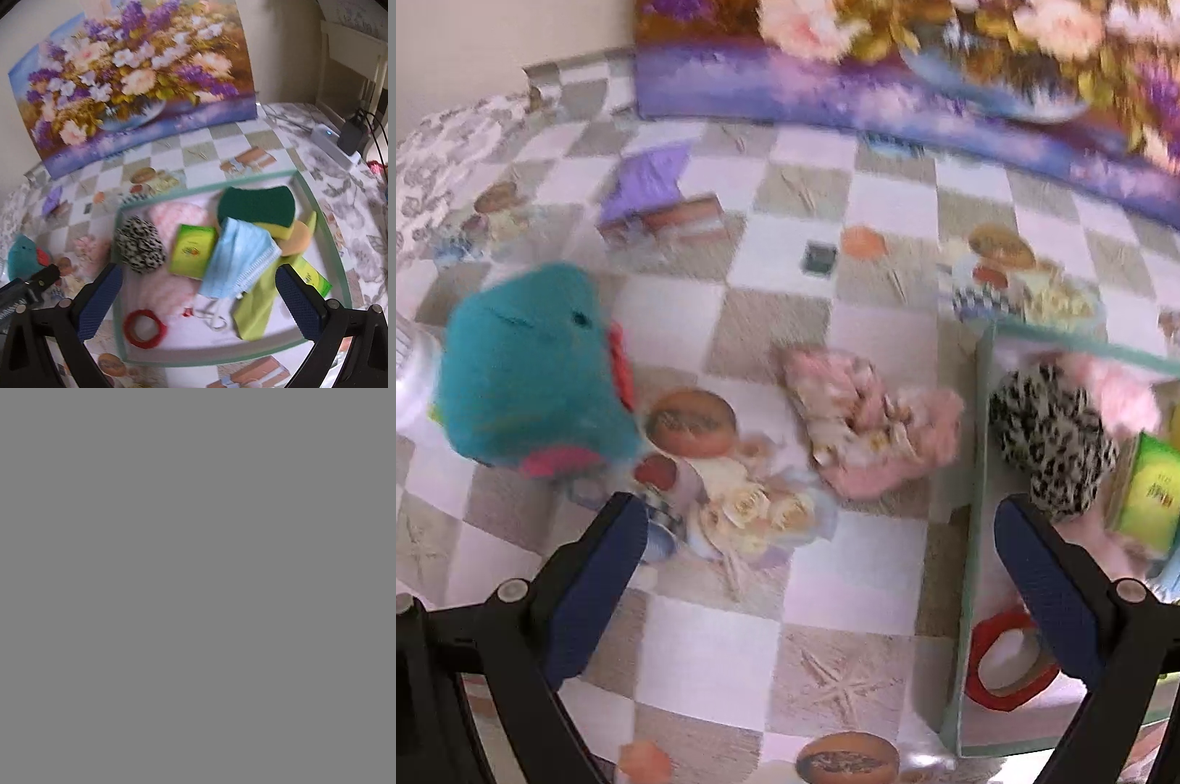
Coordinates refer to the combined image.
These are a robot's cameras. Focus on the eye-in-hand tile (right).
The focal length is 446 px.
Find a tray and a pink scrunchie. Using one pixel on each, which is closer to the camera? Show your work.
Tray: at (978, 530), depth ~ 18.6 cm
Pink scrunchie: at (871, 421), depth ~ 20.9 cm
Depths: 18.6 < 20.9
Closer to the camera: tray
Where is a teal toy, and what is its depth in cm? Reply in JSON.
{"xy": [529, 362], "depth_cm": 14.7}
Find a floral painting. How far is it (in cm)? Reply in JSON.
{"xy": [929, 22], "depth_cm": 25.7}
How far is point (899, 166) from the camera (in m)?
0.326
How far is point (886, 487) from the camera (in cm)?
20.3
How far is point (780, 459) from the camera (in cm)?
22.7
